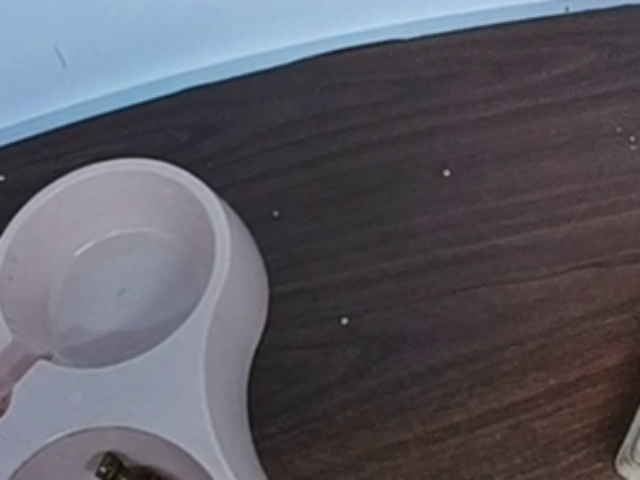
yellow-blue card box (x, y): not in frame
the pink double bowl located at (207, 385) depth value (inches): 11.4
